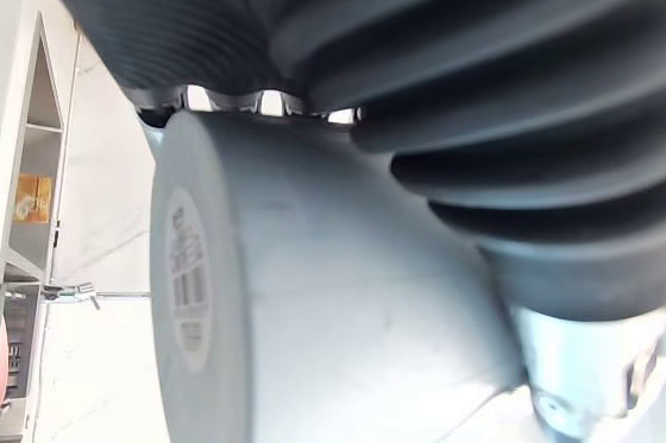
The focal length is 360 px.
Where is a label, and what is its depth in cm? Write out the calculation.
Position in the image: (190, 289)
Opposite edges: (181, 187), (196, 372)
Span in pixels = √((196 - 181)² + (372 - 187)²) = 186 px
Physical span ≈ 4.3 cm
Distance from the camera = focal length · physical span / span in pixels = 360 · 4.3 / 186 = 8.3 cm
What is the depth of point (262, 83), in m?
0.084
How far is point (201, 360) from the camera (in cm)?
7.9
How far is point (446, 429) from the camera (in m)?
0.067
